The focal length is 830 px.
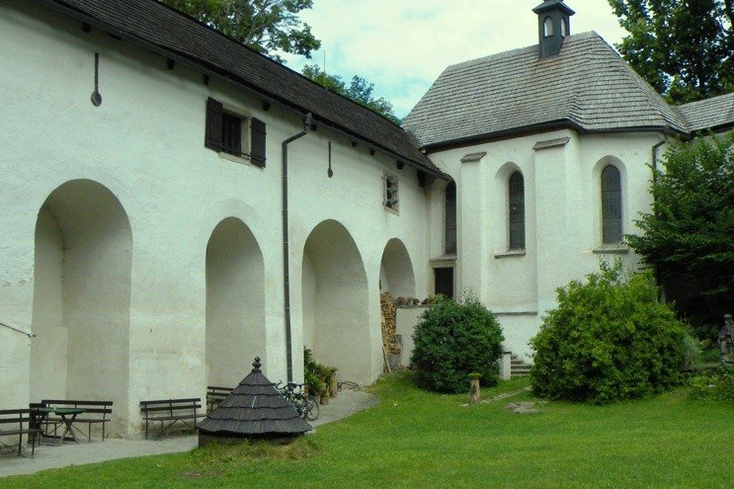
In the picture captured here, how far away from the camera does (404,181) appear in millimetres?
25901

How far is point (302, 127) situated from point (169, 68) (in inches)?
175

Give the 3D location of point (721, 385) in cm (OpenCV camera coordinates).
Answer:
(712, 284, 1618)

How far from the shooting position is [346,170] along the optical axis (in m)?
22.1

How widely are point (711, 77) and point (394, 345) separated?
62.5 ft

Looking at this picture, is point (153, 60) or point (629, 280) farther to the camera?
point (629, 280)

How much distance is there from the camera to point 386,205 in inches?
964

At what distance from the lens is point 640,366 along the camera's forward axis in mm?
17474

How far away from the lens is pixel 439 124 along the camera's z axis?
28819 millimetres

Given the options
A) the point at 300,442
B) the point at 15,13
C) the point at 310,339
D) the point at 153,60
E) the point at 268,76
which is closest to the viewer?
the point at 300,442

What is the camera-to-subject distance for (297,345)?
1938 cm

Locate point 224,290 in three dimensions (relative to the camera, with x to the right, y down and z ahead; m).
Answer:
(-3.19, 1.04, 18.95)

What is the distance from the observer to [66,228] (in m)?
15.9

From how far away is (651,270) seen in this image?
22.3 metres

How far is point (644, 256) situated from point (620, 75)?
6533 mm

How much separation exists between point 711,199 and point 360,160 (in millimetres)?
9560

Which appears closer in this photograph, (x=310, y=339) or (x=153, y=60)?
(x=153, y=60)

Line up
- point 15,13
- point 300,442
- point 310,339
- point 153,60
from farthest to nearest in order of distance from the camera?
1. point 310,339
2. point 153,60
3. point 15,13
4. point 300,442

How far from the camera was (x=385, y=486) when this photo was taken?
8.68 m

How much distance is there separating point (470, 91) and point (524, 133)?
4490 mm

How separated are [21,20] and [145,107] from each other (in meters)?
2.80

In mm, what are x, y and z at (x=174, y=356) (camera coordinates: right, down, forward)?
(-3599, 2095, 15874)

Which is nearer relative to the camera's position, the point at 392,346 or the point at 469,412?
the point at 469,412
